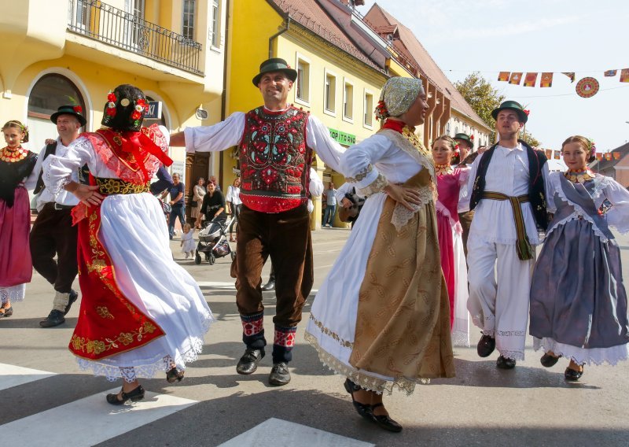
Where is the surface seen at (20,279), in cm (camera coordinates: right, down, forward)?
(-307, 59, 630)

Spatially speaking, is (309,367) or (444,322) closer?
(444,322)

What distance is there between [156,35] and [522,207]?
1481cm

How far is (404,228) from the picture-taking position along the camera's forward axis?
3.56 m

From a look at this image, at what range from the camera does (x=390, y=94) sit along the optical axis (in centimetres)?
377

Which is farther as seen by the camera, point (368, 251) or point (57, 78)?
point (57, 78)

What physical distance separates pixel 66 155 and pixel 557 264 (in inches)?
149

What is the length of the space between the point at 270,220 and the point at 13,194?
3.40 metres

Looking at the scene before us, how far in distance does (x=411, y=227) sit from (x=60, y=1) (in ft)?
41.4

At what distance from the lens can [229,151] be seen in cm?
2172

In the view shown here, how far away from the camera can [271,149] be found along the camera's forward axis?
4.32 metres

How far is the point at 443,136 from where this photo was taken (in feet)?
19.0

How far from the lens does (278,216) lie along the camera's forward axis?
4.38 meters

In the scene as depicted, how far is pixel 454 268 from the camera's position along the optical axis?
5.44 meters

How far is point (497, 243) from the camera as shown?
5.08 meters

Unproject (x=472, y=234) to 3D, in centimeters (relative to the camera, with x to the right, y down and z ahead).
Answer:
(138, 9, 524)

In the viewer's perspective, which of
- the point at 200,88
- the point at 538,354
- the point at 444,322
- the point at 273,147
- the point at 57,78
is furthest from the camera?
the point at 200,88

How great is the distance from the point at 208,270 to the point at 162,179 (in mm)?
6627

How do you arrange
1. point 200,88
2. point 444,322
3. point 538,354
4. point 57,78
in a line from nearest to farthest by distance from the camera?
point 444,322, point 538,354, point 57,78, point 200,88

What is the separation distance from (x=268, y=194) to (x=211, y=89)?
15.5 metres

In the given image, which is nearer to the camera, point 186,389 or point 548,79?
point 186,389

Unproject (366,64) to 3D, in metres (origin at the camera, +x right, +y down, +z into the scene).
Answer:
(2.51, -7.62, 29.00)

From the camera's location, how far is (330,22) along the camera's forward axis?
2988 centimetres
